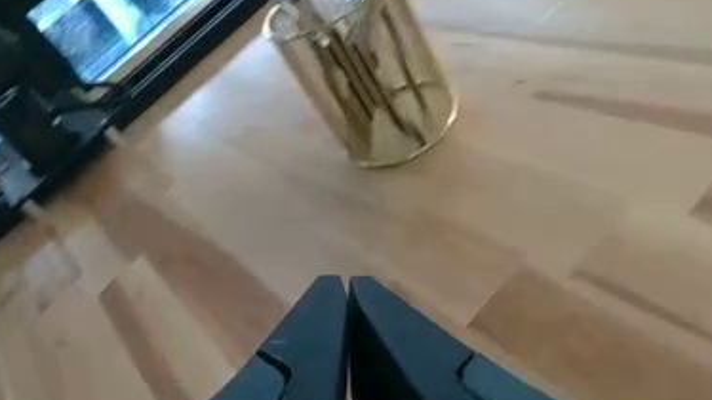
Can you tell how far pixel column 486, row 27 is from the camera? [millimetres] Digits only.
437

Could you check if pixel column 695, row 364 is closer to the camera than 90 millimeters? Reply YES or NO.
NO

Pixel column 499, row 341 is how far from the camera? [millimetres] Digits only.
267

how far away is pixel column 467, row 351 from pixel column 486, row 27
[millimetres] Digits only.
392

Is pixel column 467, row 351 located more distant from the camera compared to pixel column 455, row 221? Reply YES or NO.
NO

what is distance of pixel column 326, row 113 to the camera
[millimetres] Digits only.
373

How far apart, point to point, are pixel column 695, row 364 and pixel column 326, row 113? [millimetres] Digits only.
228

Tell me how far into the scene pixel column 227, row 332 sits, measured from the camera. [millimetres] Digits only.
345

